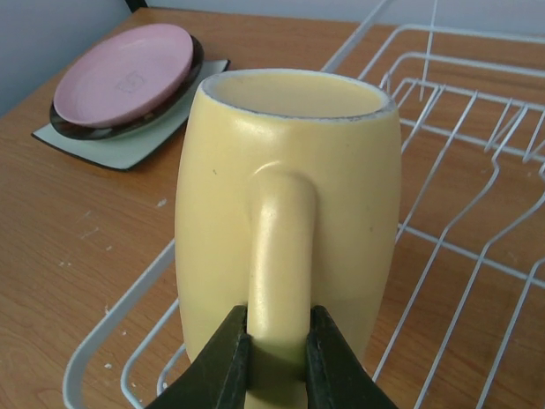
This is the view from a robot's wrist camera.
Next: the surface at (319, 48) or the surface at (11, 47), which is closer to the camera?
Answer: The surface at (319, 48).
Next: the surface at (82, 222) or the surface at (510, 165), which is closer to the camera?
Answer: The surface at (510, 165).
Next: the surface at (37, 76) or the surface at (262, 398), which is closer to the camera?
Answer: The surface at (262, 398).
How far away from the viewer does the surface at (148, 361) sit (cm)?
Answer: 28.1 centimetres.
